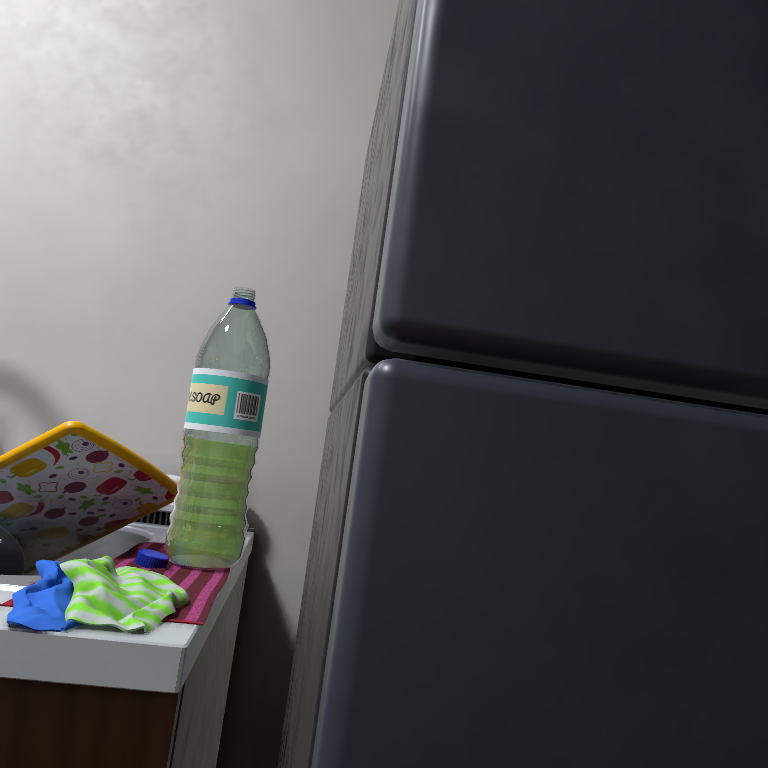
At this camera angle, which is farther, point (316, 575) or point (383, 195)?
point (316, 575)

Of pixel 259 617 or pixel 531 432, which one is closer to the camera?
pixel 531 432

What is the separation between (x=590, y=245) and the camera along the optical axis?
13.06 inches

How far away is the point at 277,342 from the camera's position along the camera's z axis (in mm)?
1063

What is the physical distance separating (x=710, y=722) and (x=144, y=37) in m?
1.226

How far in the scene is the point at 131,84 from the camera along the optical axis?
107.6 centimetres

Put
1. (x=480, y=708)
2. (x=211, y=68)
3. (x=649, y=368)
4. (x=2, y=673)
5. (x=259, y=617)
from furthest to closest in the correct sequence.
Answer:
1. (x=211, y=68)
2. (x=259, y=617)
3. (x=2, y=673)
4. (x=649, y=368)
5. (x=480, y=708)

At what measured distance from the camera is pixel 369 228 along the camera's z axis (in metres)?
0.544

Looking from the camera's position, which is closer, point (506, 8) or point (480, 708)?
point (480, 708)

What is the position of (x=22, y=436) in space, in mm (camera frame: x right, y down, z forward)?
(-569, 83, 999)

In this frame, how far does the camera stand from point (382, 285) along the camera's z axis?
32.8cm

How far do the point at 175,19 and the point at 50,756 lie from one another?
3.648 feet

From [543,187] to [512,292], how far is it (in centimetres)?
5.9

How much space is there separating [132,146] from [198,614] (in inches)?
33.52

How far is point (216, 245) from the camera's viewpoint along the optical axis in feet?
3.500

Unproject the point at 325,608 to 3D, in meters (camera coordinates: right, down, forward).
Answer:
(-0.036, 0.140, 0.394)

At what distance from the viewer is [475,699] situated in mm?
301

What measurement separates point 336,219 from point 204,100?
30.3cm

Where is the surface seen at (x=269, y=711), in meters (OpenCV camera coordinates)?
(-0.181, 0.518, 1.004)

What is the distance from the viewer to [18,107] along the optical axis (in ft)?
3.442

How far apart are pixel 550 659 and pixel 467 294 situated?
183mm

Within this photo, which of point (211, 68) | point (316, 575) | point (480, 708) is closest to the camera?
point (480, 708)

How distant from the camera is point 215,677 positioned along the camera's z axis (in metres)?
0.736
